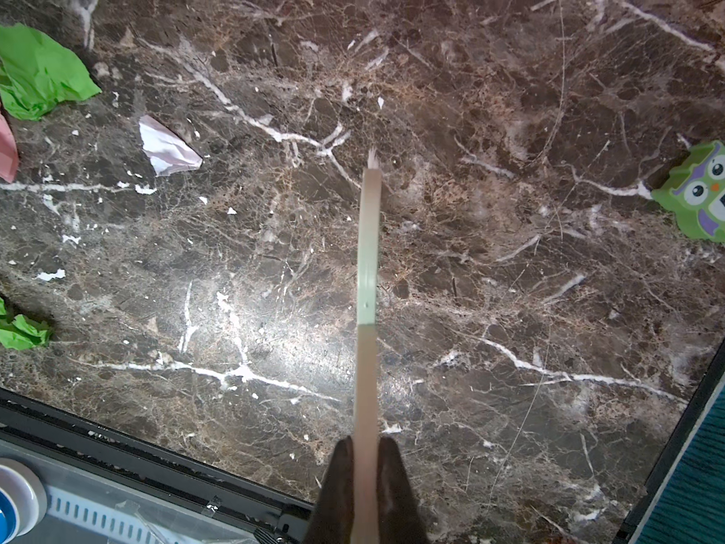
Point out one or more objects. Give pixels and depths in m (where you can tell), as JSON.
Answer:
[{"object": "green owl toy", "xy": [714, 193], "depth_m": 0.243}, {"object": "brush", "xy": [366, 263]}]

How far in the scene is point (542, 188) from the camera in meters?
0.269

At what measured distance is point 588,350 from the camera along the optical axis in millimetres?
283

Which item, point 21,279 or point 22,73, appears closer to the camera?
point 22,73

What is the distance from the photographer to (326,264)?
0.290 meters

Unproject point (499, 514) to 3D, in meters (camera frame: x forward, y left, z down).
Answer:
(0.311, -0.143, 0.237)

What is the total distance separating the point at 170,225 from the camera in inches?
11.62

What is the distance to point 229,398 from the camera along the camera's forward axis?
1.032ft

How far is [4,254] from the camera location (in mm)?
311

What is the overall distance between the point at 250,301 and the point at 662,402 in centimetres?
40.3

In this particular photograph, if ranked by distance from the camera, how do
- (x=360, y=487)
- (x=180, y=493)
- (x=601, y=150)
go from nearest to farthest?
(x=360, y=487) → (x=601, y=150) → (x=180, y=493)

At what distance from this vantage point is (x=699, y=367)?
27.8cm

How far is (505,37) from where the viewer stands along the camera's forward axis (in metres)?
0.256

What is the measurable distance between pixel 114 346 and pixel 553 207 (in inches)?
17.63

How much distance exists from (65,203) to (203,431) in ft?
0.834

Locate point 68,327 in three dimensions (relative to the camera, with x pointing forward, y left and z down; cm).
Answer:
(31.6, 30.8, 5.4)

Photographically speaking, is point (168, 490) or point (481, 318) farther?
point (168, 490)

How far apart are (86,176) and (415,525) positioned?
1.264 ft
